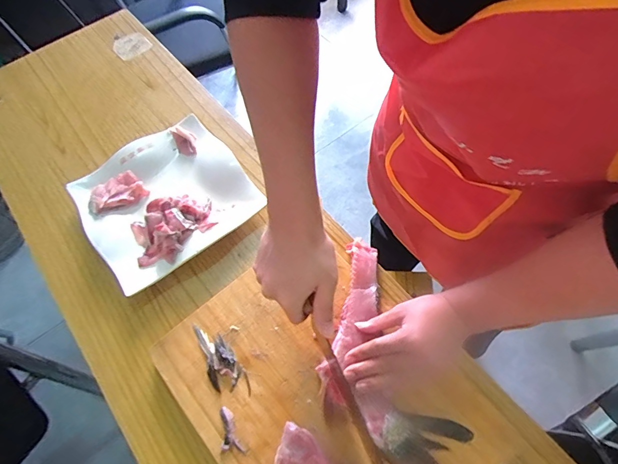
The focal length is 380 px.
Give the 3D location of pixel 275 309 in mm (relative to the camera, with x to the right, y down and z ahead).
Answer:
(-44, 104, 505)

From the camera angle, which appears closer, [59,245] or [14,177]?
[59,245]

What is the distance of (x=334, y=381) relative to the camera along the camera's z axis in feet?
1.483

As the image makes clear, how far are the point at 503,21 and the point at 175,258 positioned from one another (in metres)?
0.477

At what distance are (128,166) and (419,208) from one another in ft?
1.554

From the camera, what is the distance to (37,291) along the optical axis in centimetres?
148.0

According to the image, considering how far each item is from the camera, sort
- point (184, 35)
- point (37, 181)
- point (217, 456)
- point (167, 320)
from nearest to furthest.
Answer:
point (217, 456)
point (167, 320)
point (37, 181)
point (184, 35)

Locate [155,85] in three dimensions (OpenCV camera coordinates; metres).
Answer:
(-0.301, -0.286, 0.739)

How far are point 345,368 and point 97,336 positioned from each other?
351 mm

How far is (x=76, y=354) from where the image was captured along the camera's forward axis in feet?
4.531

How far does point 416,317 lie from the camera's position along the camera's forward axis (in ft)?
1.462

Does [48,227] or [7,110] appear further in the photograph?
[7,110]

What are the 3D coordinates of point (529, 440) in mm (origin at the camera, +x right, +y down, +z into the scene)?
(258, 244, 441)

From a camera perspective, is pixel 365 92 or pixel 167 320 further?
pixel 365 92

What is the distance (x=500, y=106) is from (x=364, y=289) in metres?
0.316

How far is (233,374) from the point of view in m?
0.467

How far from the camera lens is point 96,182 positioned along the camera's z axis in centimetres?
61.0

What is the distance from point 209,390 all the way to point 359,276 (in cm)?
23.7

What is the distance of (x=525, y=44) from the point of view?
19.6 cm

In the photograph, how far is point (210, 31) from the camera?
114.1cm

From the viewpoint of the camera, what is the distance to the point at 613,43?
0.180 m

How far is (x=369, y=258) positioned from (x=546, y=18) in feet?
1.222

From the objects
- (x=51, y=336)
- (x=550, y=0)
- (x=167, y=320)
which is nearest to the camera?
(x=550, y=0)
